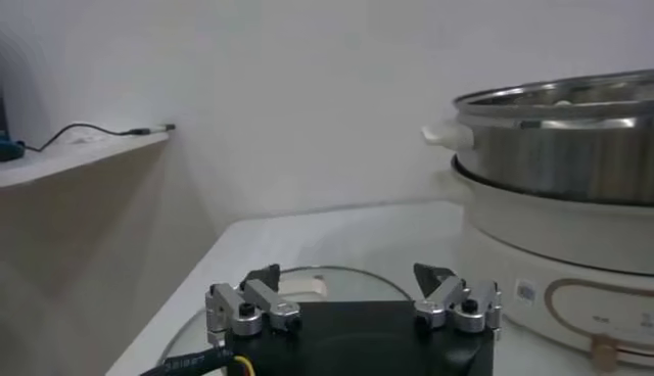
Operator: Which has the larger depth value, the spot at pixel column 472, row 36 or the spot at pixel column 263, row 141? Answer in a sentence.
Robot: Between the spot at pixel column 472, row 36 and the spot at pixel column 263, row 141, the more distant from the lens is the spot at pixel column 263, row 141.
Operator: The spot at pixel column 36, row 279 is how far from the camera? No need to be exact. Answer in a sentence.
Robot: In camera coordinates, the spot at pixel column 36, row 279 has a depth of 826 millimeters.
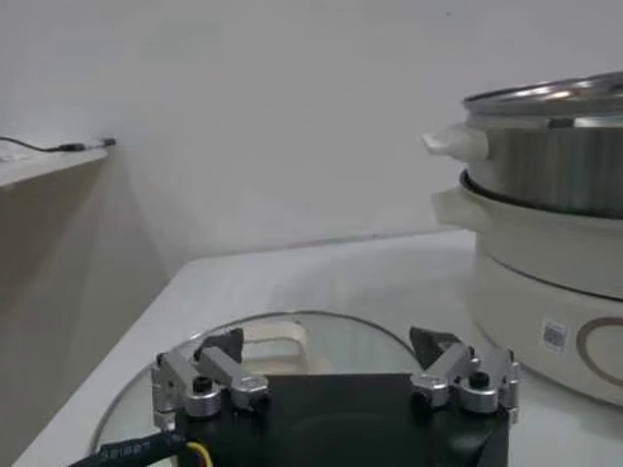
Operator: Which has the larger depth value, the spot at pixel column 289, row 335 or the spot at pixel column 78, row 369? Answer in a sentence.
Robot: Between the spot at pixel column 289, row 335 and the spot at pixel column 78, row 369, the more distant from the lens is the spot at pixel column 78, row 369.
Operator: The spot at pixel column 593, row 145 is how far from the camera? No need to be exact. Answer in a sentence.
Robot: In camera coordinates, the spot at pixel column 593, row 145 has a depth of 246 millimeters.
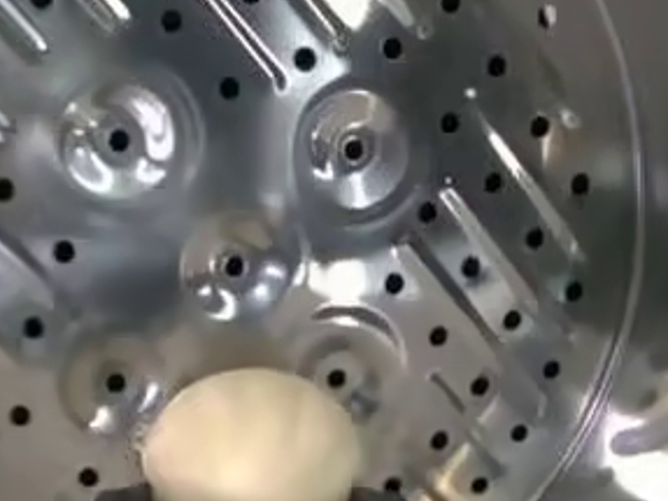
Operator: The spot at pixel column 496, row 103 is how far from the camera? No need to be exact. Answer in a sentence.
Robot: In camera coordinates, the spot at pixel column 496, row 103 has a depth of 255 millimeters.
